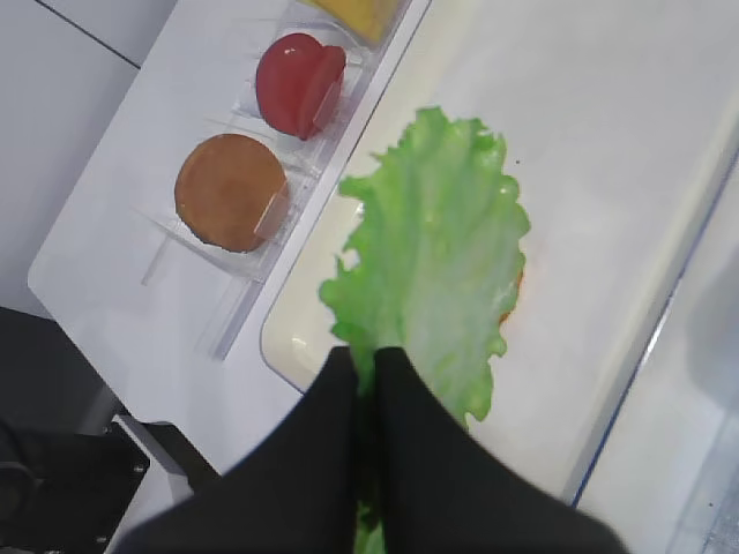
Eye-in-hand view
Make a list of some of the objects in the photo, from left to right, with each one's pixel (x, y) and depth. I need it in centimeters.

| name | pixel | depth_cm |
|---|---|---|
| white tray | [172, 330] | 54.3 |
| brown round patty | [223, 191] | 44.8 |
| red tomato | [298, 82] | 45.2 |
| clear plastic container | [304, 164] | 50.6 |
| white tray | [616, 119] | 34.5 |

